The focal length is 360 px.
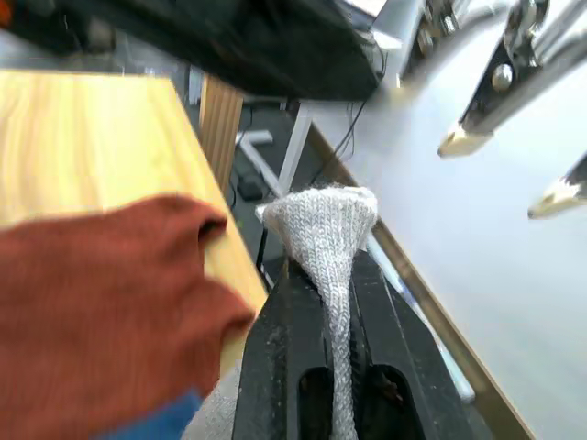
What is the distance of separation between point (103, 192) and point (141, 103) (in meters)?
0.159

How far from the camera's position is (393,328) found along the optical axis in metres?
0.064

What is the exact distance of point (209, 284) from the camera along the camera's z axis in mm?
256

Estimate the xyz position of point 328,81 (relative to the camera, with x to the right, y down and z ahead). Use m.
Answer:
(0.011, -0.043, 0.113)

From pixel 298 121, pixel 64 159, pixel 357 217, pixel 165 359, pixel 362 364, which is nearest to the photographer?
pixel 362 364

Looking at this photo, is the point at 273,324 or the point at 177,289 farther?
the point at 177,289

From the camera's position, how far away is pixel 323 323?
66mm

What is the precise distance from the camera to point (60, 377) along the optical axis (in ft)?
0.649

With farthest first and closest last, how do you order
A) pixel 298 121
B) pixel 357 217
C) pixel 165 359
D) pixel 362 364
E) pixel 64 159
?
pixel 298 121, pixel 64 159, pixel 165 359, pixel 357 217, pixel 362 364

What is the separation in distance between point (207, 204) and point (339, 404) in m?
0.261

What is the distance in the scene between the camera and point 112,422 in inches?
7.43

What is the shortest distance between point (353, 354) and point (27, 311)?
233 mm

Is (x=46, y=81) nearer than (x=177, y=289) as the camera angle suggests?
No

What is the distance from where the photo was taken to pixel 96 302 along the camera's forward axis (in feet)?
0.762

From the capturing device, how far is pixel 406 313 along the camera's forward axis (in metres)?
0.068

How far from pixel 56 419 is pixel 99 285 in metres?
0.082

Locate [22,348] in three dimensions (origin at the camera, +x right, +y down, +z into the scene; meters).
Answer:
(-0.156, 0.075, 0.203)

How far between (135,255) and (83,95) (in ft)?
0.808

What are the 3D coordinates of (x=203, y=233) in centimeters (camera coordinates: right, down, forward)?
(-7.6, 1.3, 29.9)

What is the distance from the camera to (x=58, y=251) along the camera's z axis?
248 millimetres

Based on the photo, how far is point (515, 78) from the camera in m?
0.113

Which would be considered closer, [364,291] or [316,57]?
[364,291]

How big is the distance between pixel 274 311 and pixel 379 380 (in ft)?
0.076
